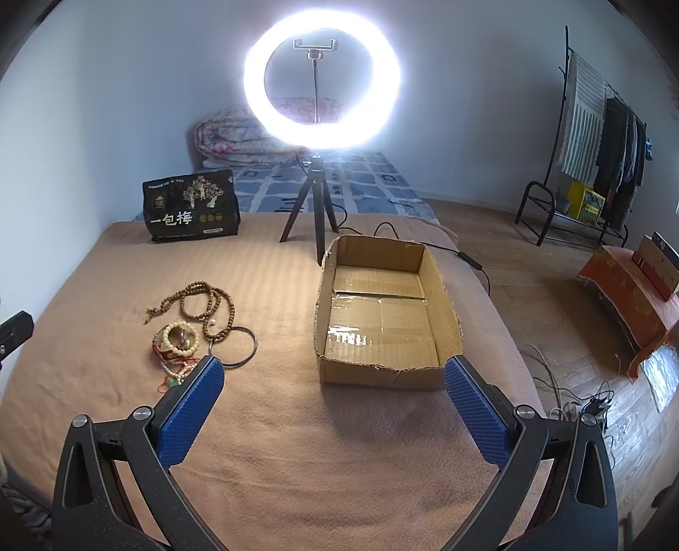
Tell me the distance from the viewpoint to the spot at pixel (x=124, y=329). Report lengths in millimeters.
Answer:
approx. 331mm
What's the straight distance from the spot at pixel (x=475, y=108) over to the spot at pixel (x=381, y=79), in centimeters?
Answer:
approx. 159.6cm
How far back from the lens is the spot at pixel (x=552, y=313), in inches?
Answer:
approx. 34.2in
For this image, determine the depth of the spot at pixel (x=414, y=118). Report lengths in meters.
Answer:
approx. 1.406m
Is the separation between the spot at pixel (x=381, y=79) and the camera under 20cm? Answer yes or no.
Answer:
no
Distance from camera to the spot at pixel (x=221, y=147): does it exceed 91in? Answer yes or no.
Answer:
no
